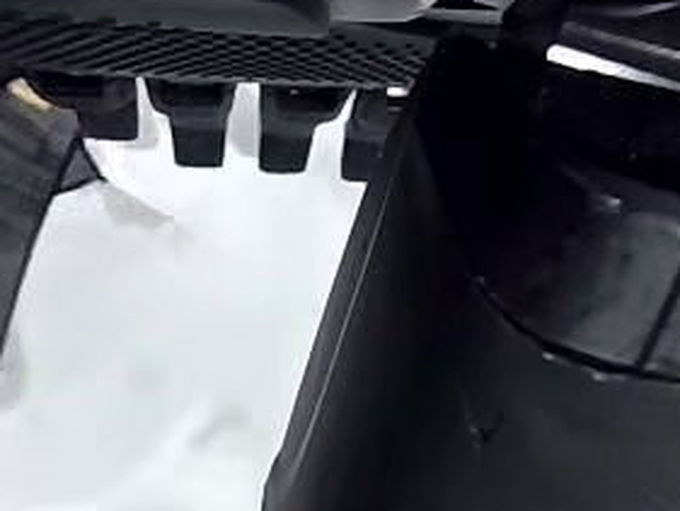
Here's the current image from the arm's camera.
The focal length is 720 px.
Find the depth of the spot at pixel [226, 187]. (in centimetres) 26.3 centimetres
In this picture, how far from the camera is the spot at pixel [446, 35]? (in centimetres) 6.9 centimetres
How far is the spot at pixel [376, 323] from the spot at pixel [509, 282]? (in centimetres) 1.2 centimetres
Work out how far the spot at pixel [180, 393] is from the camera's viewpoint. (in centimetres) 27.1 centimetres
